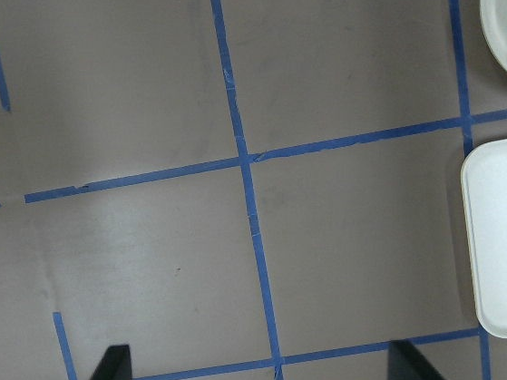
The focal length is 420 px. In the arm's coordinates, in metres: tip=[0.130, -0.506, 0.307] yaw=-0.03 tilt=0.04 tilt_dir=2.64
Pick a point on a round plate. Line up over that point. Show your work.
Round plate: at (492, 21)
Where the gripper would land: (248, 226)
Gap right in the image ≈ 0.247 m
Gap up in the image ≈ 0.207 m
Image right, in the arm's axes = (cos(yaw), sin(yaw)) = (cos(-0.03), sin(-0.03)) = (1.000, -0.030)
Image up, in the arm's axes = (-sin(yaw), cos(yaw)) = (0.030, 1.000)
Move = gap right × image right + gap up × image up = 0.247 × (1.000, -0.030) + 0.207 × (0.030, 1.000) = (0.253, 0.200) m
New position = tip + move = (0.130, -0.506) + (0.253, 0.200) = (0.383, -0.306) m
Distance to move = √(0.253² + 0.200²) = 0.323 m
Lined up to begin with (within 0.02 m)? 0.323 ≥ 0.02, so no
